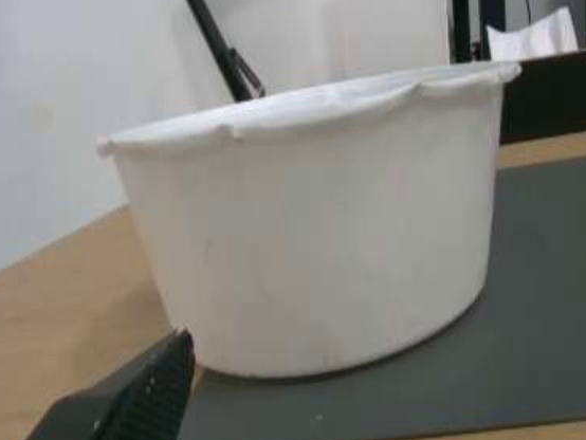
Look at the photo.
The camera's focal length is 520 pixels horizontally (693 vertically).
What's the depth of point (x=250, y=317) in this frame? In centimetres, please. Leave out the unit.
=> 23.7
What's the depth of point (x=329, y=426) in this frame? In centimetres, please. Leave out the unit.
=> 20.6
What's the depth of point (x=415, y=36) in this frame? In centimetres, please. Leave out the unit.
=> 76.5
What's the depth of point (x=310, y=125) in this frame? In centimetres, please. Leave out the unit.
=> 20.2
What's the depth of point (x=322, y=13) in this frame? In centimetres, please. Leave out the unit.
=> 81.4
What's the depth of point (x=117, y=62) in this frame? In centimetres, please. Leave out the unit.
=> 90.4
